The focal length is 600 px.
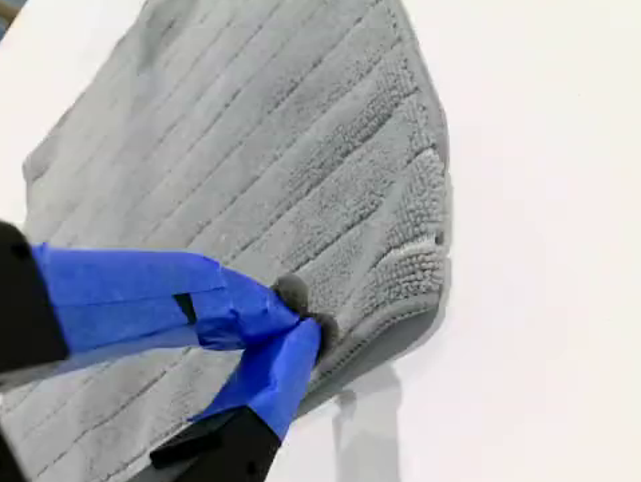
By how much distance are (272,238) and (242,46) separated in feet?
0.371

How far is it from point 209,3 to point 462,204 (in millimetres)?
223

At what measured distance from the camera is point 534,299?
0.438 ft

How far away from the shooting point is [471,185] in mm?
158

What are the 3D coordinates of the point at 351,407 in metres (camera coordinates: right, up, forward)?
(0.008, -0.045, 0.161)

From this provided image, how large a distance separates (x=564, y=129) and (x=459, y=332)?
5.5 centimetres

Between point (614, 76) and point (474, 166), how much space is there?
39 millimetres

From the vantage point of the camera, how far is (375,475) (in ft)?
0.485

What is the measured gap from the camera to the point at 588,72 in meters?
0.144

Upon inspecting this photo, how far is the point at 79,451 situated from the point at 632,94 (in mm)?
235

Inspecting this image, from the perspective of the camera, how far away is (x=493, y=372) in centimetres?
13.5

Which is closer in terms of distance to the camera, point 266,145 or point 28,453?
point 266,145

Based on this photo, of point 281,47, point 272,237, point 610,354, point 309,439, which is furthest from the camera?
point 281,47

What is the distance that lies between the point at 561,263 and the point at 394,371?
5.1 cm

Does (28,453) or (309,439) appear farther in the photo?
(28,453)

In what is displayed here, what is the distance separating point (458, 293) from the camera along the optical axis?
0.489 ft

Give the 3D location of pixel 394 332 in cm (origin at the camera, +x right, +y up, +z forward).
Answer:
(2.0, -2.5, 16.0)

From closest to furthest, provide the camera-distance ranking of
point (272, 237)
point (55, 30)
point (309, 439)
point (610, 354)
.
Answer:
point (610, 354)
point (309, 439)
point (272, 237)
point (55, 30)

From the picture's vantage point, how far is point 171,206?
273mm

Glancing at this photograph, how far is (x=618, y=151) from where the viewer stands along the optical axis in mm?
131

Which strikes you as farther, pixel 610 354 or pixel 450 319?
pixel 450 319

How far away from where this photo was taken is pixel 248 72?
0.266m

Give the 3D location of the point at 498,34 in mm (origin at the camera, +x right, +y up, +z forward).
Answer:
(50, 58, 170)
